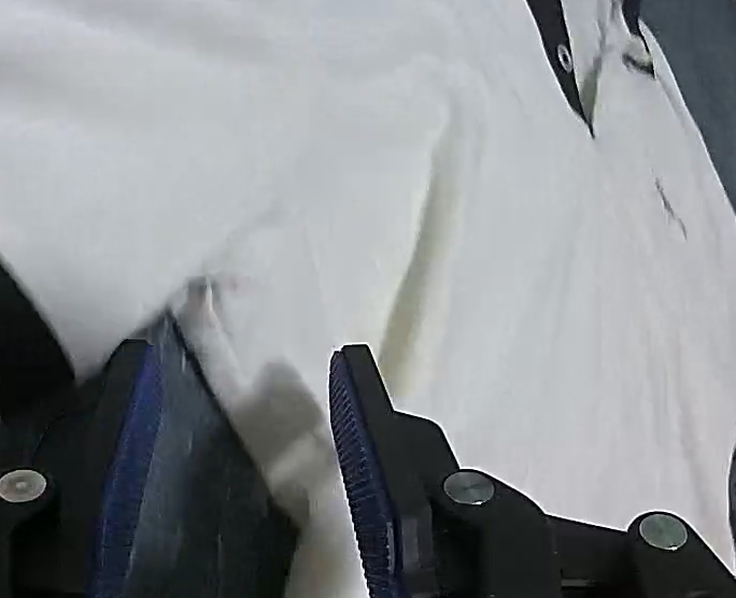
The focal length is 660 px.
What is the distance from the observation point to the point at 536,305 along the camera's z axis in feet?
0.770

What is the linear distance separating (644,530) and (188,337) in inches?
3.82

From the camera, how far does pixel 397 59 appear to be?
20.1 cm

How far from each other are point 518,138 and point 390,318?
0.111m

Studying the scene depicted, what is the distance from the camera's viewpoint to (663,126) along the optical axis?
1.338 ft

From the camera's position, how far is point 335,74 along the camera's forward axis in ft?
0.575

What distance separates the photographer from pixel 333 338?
162mm

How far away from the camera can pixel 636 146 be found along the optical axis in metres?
0.355

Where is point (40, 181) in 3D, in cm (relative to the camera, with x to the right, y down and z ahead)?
(-6.0, -2.1, 11.0)

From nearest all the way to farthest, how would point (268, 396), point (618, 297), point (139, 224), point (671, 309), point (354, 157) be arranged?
1. point (139, 224)
2. point (268, 396)
3. point (354, 157)
4. point (618, 297)
5. point (671, 309)

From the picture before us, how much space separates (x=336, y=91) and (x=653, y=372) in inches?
8.84

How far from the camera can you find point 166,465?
0.135m

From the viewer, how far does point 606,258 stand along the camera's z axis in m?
0.287

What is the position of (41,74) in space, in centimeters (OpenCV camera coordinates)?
(-6.4, -4.3, 11.3)

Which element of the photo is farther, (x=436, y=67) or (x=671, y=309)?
(x=671, y=309)

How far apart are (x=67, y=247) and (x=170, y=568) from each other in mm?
73

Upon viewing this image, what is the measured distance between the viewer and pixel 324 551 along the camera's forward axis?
5.94 inches

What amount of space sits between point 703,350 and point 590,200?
16.0 centimetres

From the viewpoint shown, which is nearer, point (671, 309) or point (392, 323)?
point (392, 323)

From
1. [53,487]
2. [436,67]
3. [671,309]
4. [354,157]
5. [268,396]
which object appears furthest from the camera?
[671,309]

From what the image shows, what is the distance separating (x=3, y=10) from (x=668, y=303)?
34.2 cm

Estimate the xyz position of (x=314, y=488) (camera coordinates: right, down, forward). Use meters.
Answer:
(-0.011, 0.045, 0.152)
